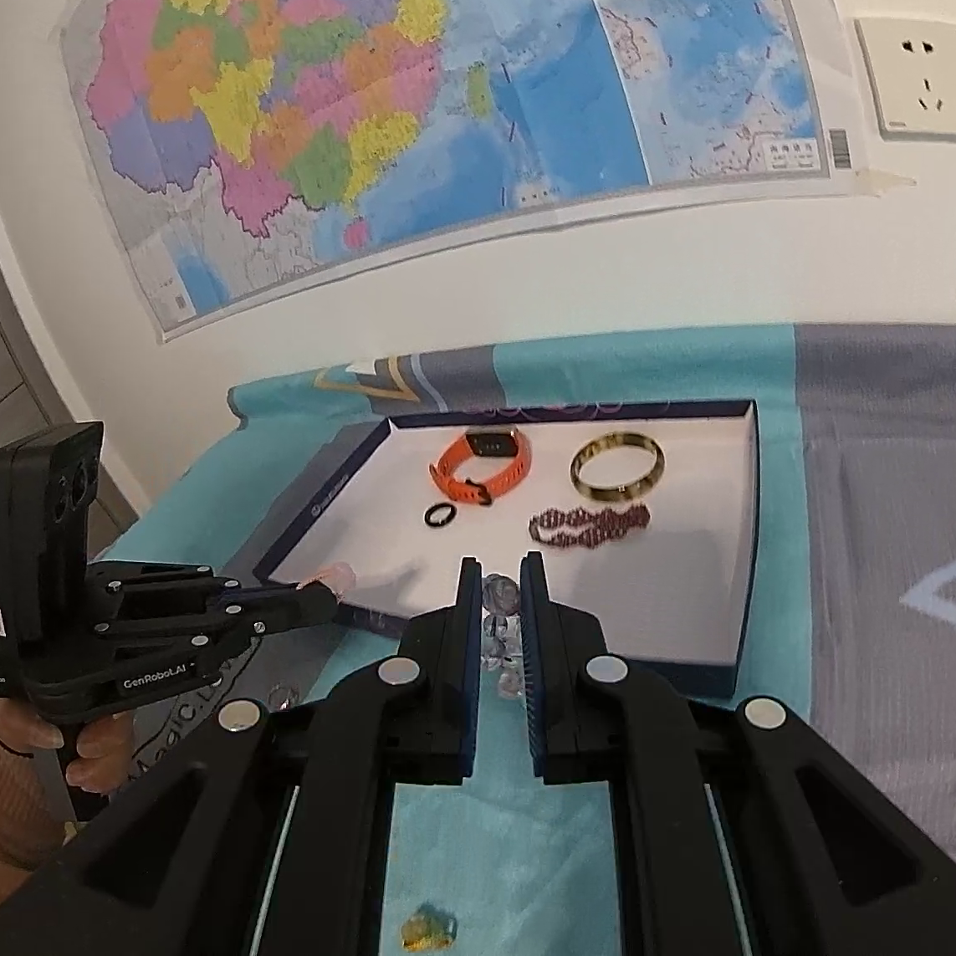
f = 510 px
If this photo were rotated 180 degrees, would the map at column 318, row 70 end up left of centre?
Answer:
no
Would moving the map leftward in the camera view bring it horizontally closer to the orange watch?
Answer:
no
